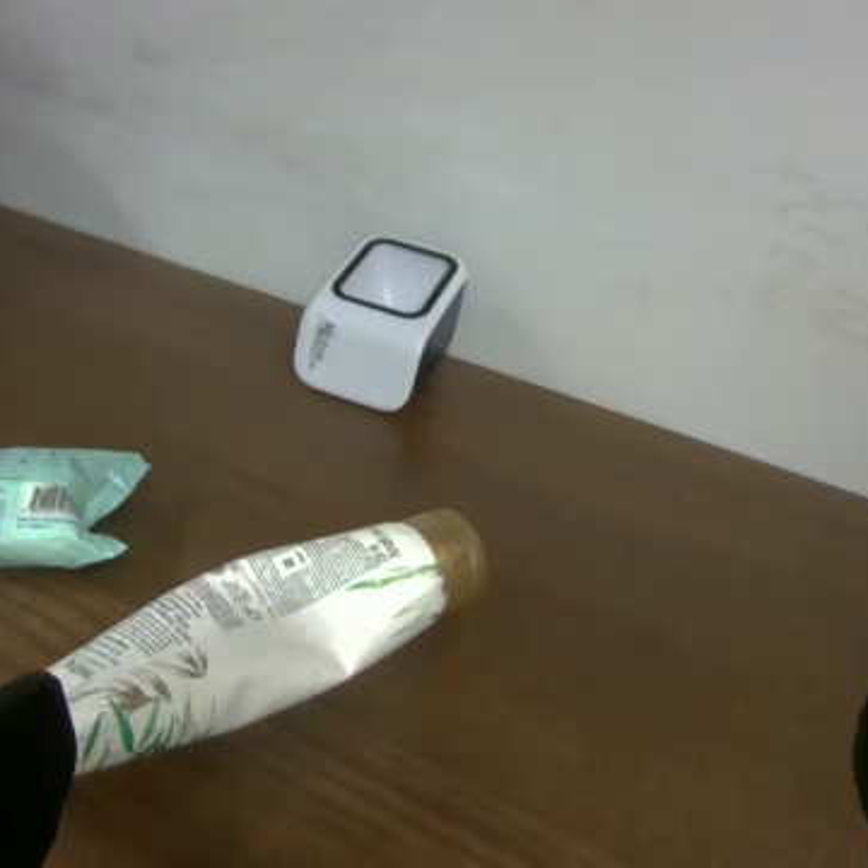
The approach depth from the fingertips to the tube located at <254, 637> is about 16.0 cm.
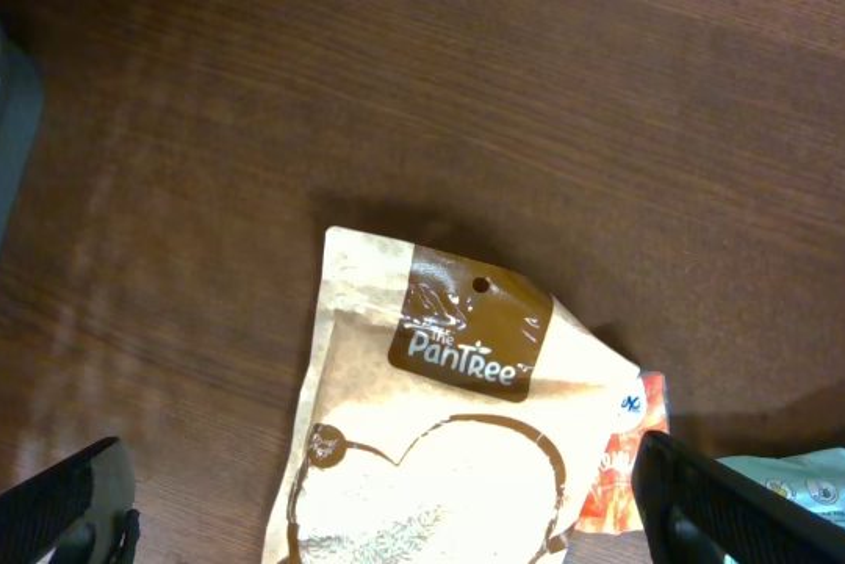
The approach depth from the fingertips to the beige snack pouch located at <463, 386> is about 12.8 cm.
